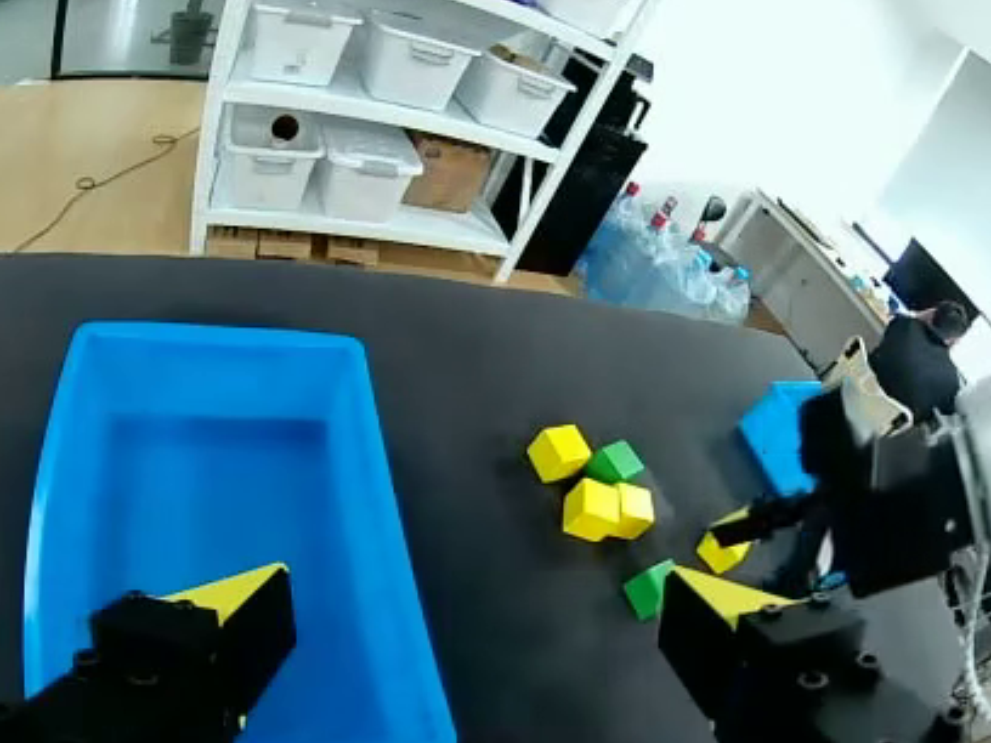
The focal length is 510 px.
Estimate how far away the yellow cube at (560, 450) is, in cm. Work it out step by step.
True size ≈ 4.4 cm
Edges: (532, 464), (585, 438)
Apparent size = √((585 - 532)² + (464 - 438)²) = 59 px
Depth = focal length × true size / apparent size = 510 × 4.4 / 59 = 38.0 cm
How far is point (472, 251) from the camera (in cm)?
175.5
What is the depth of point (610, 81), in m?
1.358
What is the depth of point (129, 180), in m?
1.424
